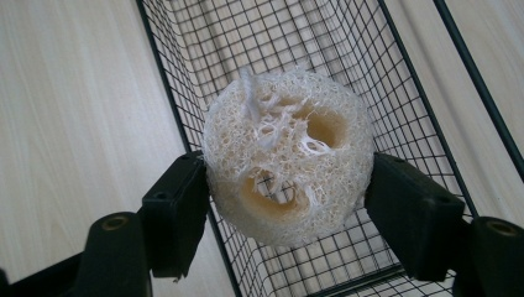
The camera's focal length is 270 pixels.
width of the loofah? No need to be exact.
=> about 48 mm
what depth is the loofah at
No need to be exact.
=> about 75 mm
